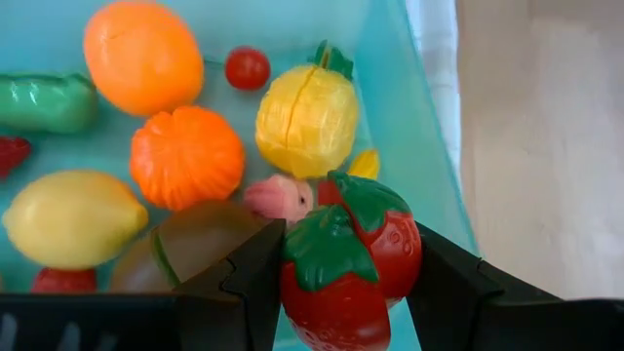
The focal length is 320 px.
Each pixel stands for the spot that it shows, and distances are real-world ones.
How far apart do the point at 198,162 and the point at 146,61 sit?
53 millimetres

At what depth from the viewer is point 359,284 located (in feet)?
0.244

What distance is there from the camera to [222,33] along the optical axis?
18.6 cm

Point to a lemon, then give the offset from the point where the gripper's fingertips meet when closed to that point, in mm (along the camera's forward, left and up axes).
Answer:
(71,218), offset (14, 106, 3)

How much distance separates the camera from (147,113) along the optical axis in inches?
6.29

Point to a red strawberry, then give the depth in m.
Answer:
[348,262], 0.076 m

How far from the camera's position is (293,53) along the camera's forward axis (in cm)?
20.0

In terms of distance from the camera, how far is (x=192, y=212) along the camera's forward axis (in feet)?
0.413

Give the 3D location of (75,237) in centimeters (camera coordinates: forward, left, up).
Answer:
(12.6, 9.6, -2.4)

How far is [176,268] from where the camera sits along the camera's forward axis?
4.39 inches

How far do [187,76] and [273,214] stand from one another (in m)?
0.081

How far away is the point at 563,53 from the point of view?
214 mm

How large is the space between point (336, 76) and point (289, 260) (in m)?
0.101

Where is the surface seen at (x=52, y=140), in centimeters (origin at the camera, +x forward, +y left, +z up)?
(17.5, 14.8, 2.1)

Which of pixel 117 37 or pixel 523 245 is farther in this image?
pixel 523 245

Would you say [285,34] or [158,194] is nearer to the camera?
[158,194]

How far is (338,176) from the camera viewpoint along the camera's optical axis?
95 mm

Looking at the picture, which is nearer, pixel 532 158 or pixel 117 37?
pixel 117 37

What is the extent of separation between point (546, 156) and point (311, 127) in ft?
0.497
